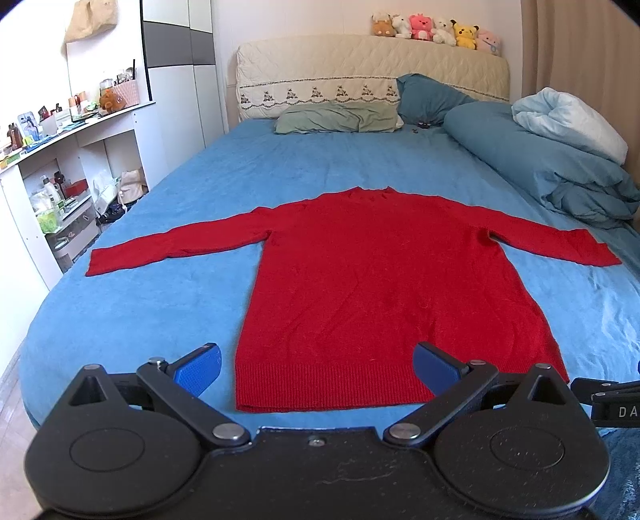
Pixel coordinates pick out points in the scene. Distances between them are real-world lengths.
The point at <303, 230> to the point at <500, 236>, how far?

approximately 41.0 centimetres

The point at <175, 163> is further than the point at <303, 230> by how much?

approximately 67.1 centimetres

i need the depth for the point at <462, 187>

approximately 74.2 centimetres

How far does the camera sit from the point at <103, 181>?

approximately 106.0 centimetres

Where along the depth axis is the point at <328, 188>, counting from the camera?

approximately 74.6 centimetres

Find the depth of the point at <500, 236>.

approximately 52.4 centimetres

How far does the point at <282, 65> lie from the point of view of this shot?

approximately 150.4 centimetres

